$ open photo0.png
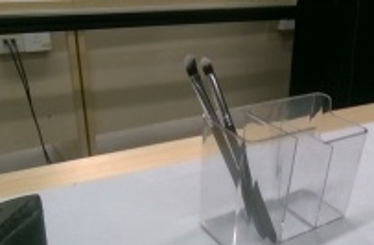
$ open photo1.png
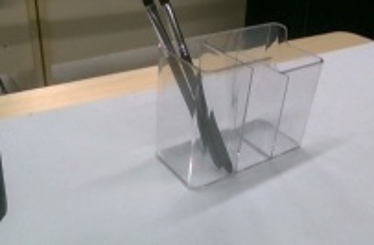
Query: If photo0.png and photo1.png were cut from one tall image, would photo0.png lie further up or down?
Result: up
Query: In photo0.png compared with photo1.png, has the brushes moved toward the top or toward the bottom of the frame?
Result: toward the bottom
